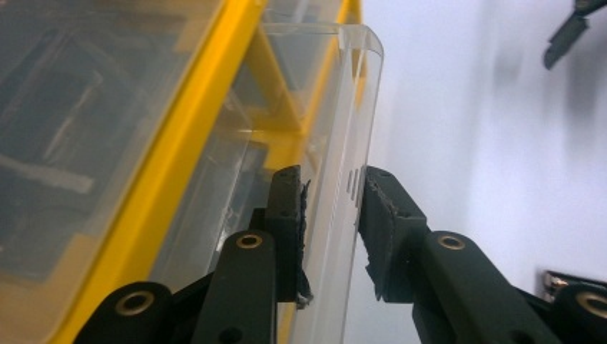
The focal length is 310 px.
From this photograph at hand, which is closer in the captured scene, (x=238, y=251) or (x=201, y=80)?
(x=238, y=251)

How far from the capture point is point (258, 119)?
0.194 m

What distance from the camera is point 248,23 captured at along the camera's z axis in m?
0.114

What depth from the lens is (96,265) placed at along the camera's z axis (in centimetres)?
8.1

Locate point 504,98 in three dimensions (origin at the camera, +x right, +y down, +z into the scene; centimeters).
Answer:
(19.7, -7.3, 30.3)

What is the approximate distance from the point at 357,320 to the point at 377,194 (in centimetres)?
20.4

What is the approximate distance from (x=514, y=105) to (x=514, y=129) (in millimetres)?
27

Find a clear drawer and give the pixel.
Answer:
(344,108)

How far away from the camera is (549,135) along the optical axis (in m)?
0.280

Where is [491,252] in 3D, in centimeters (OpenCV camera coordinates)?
(15.4, 6.6, 25.3)

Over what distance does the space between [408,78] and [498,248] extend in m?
0.189

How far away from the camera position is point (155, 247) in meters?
0.090

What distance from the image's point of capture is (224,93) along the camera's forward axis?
10.8cm

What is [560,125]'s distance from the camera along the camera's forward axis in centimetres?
28.2

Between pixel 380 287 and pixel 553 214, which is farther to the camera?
pixel 553 214

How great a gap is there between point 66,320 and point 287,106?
5.28 inches

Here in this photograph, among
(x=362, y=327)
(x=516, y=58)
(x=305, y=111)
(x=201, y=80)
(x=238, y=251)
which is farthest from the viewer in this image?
(x=516, y=58)

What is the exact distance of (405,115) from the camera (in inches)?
12.49
